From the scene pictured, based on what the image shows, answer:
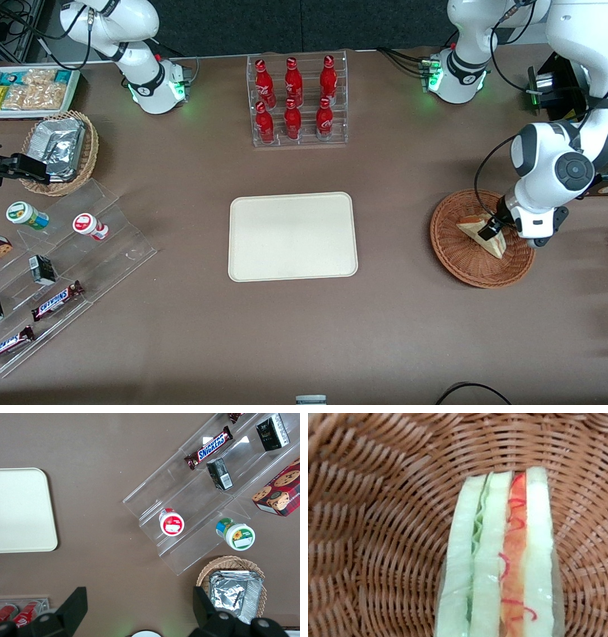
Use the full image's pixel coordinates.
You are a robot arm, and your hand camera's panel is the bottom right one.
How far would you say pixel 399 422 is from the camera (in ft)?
0.70

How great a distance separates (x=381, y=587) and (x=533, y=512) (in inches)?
4.64

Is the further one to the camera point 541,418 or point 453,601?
point 541,418

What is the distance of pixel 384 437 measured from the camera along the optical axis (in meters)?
0.21

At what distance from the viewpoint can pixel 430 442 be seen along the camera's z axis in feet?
0.76

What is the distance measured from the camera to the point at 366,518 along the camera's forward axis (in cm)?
24.3

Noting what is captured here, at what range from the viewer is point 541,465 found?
0.706 ft

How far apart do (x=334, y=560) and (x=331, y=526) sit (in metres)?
0.02

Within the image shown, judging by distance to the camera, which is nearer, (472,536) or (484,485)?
(472,536)

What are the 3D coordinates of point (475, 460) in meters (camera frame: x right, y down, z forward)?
(0.011, -0.038, 0.224)

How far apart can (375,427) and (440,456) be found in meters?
0.04

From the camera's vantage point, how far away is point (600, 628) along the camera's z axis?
0.722 ft

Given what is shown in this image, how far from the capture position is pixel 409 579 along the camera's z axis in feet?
0.79

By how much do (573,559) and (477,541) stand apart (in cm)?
7.4

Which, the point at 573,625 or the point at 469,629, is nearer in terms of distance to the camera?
the point at 469,629

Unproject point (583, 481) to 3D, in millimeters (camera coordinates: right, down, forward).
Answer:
(74, -26, 213)

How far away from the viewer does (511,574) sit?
16.1cm
